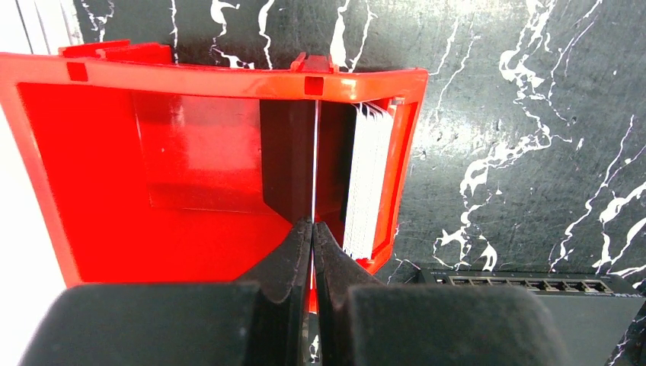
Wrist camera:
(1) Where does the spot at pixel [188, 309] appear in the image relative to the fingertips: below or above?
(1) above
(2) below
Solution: 2
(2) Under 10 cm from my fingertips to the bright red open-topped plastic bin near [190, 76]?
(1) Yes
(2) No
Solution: 1
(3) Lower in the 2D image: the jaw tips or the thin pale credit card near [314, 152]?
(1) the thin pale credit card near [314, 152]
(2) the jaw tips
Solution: 2
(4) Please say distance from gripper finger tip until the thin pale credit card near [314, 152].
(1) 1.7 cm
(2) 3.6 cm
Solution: 2
